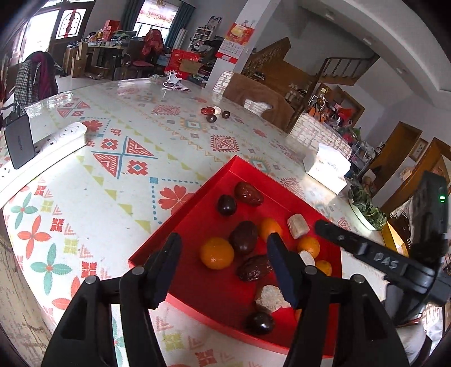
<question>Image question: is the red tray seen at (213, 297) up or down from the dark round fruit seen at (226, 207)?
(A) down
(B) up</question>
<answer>A</answer>
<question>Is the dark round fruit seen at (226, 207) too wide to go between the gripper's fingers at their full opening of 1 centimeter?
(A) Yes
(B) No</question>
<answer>A</answer>
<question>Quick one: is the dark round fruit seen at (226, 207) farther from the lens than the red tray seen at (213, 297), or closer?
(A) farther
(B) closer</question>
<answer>A</answer>
